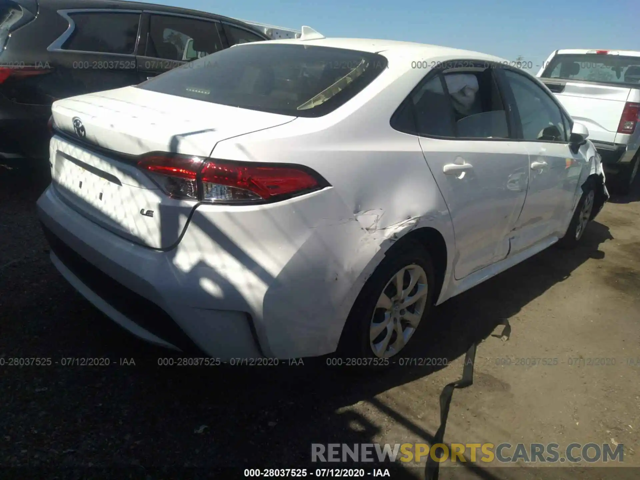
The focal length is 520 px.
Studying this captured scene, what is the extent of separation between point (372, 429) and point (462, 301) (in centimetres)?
157

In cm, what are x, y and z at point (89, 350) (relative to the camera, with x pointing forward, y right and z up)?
(260, -116, -55)

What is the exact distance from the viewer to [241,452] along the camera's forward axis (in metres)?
2.09

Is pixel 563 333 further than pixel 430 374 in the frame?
Yes

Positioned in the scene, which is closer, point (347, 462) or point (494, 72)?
point (347, 462)

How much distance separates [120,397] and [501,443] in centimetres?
171

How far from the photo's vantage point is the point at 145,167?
1.93 metres

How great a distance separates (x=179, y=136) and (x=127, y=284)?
620mm

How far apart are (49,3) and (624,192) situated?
7.23 metres

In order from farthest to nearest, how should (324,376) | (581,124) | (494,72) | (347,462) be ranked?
(581,124) > (494,72) > (324,376) > (347,462)

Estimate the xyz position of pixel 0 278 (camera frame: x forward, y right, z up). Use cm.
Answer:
(316, -195, -23)

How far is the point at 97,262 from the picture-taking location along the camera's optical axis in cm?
214

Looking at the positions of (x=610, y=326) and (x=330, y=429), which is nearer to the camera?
(x=330, y=429)

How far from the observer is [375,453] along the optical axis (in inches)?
86.3

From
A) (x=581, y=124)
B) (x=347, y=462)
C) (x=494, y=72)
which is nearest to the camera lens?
(x=347, y=462)

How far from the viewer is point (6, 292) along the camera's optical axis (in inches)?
119

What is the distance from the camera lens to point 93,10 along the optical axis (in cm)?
446

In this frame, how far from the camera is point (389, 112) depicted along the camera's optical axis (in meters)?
2.37

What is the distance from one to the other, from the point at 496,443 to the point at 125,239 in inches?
72.0

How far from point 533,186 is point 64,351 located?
114 inches

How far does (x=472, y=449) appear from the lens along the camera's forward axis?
7.47 feet

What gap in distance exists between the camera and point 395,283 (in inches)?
98.0

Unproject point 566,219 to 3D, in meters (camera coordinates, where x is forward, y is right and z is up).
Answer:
(4.19, 1.99, 0.17)
